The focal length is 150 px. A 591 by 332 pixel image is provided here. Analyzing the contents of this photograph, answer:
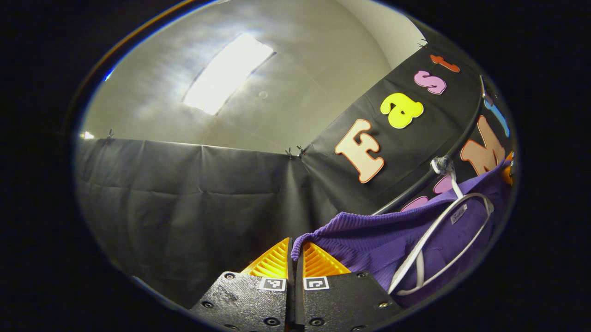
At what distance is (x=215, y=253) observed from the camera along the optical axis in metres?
0.34

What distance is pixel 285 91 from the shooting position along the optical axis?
54.33 inches

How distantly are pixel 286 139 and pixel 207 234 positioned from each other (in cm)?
151.6

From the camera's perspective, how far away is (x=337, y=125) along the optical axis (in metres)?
0.86

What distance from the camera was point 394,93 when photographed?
1.848ft

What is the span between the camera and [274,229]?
1.732 feet

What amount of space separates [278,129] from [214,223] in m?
1.43

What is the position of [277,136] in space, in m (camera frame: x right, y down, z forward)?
(-0.201, -0.415, 1.716)

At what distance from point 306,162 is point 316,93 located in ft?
3.04

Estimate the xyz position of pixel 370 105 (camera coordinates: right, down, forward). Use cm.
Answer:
(42.7, -39.3, 68.5)

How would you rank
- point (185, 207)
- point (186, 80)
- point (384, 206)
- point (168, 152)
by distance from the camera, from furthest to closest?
point (186, 80), point (168, 152), point (185, 207), point (384, 206)

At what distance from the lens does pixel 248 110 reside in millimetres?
1499

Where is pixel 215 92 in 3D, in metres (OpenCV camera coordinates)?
(-0.860, -0.914, 1.247)

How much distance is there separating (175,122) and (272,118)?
1164 millimetres

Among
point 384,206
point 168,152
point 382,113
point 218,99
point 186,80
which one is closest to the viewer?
point 384,206

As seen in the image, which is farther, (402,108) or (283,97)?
(283,97)

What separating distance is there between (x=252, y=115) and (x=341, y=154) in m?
1.20

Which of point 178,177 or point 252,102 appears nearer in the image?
point 178,177

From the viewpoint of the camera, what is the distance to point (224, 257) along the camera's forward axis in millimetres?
345

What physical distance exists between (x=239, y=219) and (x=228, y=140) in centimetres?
149.6

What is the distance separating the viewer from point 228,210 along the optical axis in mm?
484

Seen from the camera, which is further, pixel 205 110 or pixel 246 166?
pixel 205 110

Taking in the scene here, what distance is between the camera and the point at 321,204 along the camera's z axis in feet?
2.48
